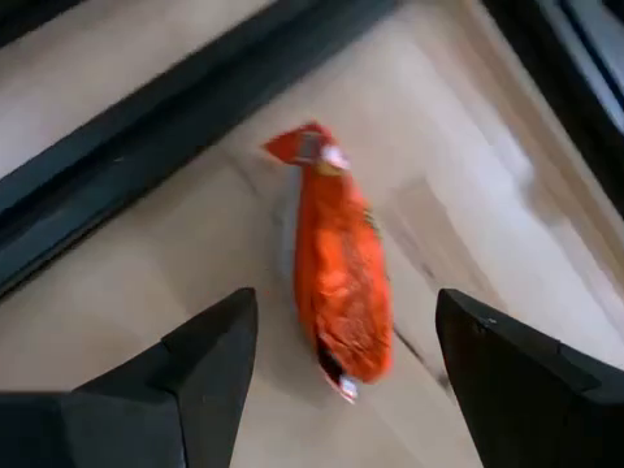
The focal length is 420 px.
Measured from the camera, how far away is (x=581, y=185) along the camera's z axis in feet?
0.605

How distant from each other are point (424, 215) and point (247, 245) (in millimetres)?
68

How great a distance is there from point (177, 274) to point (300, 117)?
6.6 centimetres

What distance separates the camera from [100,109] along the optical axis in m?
0.123

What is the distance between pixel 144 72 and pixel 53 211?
4.9cm

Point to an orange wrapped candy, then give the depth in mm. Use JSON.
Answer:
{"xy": [343, 280], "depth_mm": 120}

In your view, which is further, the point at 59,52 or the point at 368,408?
the point at 368,408

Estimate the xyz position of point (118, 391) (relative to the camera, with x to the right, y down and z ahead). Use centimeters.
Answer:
(-2.7, 2.2, 5.8)

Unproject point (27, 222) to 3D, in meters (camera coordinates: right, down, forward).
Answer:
(-0.075, -0.003, 0.110)

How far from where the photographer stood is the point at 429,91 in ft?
0.533

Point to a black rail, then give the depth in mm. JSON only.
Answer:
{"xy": [155, 116], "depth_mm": 123}

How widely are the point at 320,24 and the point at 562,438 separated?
13.4 cm

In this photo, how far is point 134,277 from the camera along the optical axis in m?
0.124

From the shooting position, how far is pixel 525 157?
17.5 cm

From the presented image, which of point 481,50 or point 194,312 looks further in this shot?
point 481,50

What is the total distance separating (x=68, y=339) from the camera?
11.7 cm

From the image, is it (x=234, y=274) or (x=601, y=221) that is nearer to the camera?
(x=234, y=274)

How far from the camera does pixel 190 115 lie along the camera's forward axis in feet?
0.415

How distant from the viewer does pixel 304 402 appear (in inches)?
5.44
